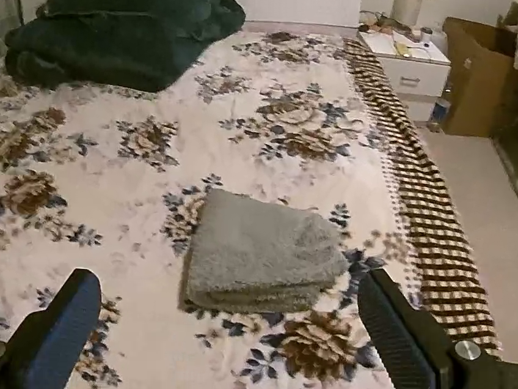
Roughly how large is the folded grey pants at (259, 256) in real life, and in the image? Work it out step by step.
Physical size ≈ 31.6 cm
Edges: (189, 247), (347, 269)
Size in pixels = √((347 − 189)² + (269 − 247)²) = 160 px
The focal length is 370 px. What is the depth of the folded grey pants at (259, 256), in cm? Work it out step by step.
Depth = focal length × physical size / size in pixels = 370 × 31.6 / 160 = 73.1 cm
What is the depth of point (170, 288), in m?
0.74
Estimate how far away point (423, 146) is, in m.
1.06
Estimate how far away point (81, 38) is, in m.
1.28
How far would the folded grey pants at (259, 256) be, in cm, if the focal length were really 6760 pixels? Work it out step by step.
Depth = focal length × physical size / size in pixels = 6760 × 31.6 / 160 = 1335.1 cm
